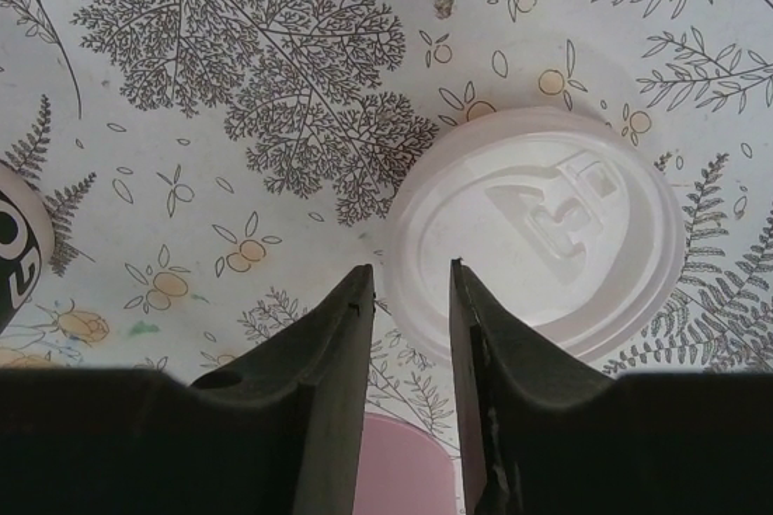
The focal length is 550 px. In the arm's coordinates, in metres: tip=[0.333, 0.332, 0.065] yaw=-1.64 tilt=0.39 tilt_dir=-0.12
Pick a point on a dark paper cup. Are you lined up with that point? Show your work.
Dark paper cup: pixel (9, 223)
Where the gripper would land: (410, 226)
Offset right in the image ≈ -0.126 m
Offset up in the image ≈ 0.003 m
Image right, in the arm's axes = (cos(yaw), sin(yaw)) = (cos(-1.64), sin(-1.64)) = (-0.069, -0.998)
Image up, in the arm's axes = (-sin(yaw), cos(yaw)) = (0.998, -0.069)
Move = offset right × image right + offset up × image up = -0.126 × (-0.069, -0.998) + 0.003 × (0.998, -0.069) = (0.012, 0.126) m
Goal = tip + move = (0.333, 0.332) + (0.012, 0.126) = (0.345, 0.458) m
Distance to move = √(0.012² + 0.126²) = 0.127 m
Lined up (within 0.02 m)? 0.127 ≥ 0.02, so no
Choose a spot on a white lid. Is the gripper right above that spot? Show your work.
White lid: pixel (535, 195)
Where the gripper would land: (410, 226)
Offset right in the image ≈ 0.039 m
Offset up in the image ≈ 0.009 m
Image right, in the arm's axes = (cos(yaw), sin(yaw)) = (cos(-1.64), sin(-1.64)) = (-0.069, -0.998)
Image up, in the arm's axes = (-sin(yaw), cos(yaw)) = (0.998, -0.069)
Move = offset right × image right + offset up × image up = 0.039 × (-0.069, -0.998) + 0.009 × (0.998, -0.069) = (0.006, -0.040) m
Goal = tip + move = (0.333, 0.332) + (0.006, -0.040) = (0.339, 0.292) m
Distance to move = √(0.006² + (-0.040)²) = 0.040 m
Lined up (within 0.02 m)? 0.040 ≥ 0.02, so no
